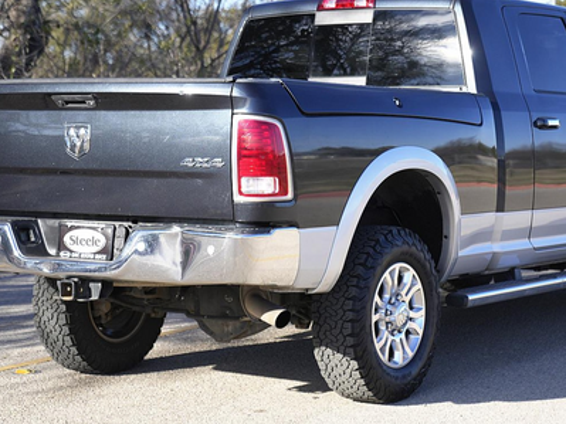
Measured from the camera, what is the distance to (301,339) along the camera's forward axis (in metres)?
7.01

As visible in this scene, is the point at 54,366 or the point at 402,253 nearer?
the point at 402,253

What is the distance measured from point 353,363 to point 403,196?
1163mm

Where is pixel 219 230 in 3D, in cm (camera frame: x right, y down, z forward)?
(-28, 8, 468)

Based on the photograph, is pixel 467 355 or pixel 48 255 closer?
pixel 48 255

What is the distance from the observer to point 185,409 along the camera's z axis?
5362 mm

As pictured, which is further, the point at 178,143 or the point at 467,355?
the point at 467,355

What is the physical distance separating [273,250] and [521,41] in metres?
2.61

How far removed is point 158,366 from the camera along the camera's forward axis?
20.8ft

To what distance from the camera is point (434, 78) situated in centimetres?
615

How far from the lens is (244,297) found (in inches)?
203

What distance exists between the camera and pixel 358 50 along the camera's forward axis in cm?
644

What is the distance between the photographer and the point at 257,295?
522 centimetres

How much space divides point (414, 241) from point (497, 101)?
113 centimetres

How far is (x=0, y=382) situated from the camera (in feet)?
19.5

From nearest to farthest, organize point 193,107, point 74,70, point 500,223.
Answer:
point 193,107, point 500,223, point 74,70

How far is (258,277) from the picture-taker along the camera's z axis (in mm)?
4709

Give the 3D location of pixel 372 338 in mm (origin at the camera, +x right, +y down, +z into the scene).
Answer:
(438, 618, 5226)

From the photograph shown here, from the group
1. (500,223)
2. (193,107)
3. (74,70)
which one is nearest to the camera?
(193,107)

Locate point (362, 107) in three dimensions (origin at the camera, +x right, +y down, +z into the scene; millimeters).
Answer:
(385, -509, 5151)

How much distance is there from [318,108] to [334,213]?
1.62 feet

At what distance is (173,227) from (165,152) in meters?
0.35

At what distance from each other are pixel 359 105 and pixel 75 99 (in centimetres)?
134
